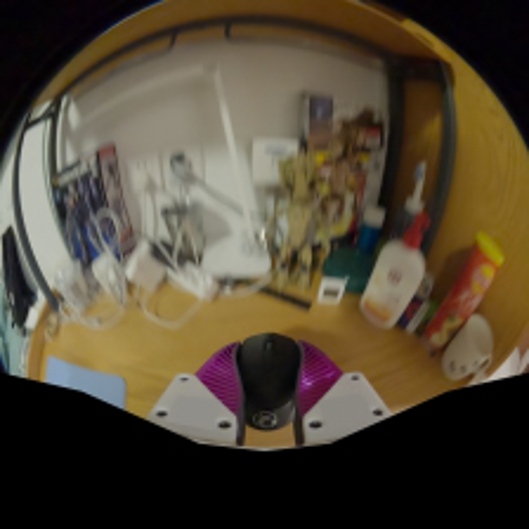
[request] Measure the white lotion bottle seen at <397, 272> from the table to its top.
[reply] 7.4 inches
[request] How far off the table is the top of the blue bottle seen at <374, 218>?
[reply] 5.2 inches
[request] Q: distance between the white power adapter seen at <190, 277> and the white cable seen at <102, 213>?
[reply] 10.0 inches
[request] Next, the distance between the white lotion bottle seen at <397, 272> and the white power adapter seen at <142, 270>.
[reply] 17.0 inches
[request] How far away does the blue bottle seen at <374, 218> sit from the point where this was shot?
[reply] 15.3 inches
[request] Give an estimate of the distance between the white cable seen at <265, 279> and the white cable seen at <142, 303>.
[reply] 9.9 inches
